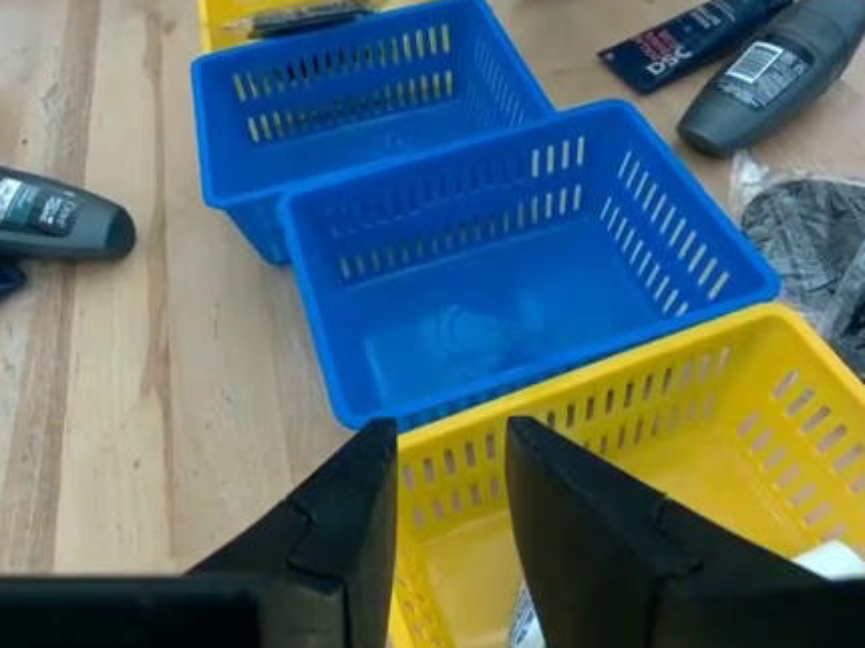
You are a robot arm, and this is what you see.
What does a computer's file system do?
A file system organizes how data is stored, named and found on a storage device.
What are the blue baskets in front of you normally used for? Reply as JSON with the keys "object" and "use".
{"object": "blue basket", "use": "holding and organizing small items"}
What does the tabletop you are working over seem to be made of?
The tabletop seems to be made of wood.
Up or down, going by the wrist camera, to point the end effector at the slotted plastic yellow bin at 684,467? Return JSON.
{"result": "down"}
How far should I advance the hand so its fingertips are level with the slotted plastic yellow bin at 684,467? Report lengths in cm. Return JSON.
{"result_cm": 10.8}
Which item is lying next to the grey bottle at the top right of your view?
A dark tube with the letters DSC on it is lying next to the grey bottle.
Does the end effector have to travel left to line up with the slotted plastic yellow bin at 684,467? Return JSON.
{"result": false}
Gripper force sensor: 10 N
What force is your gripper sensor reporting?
10 N
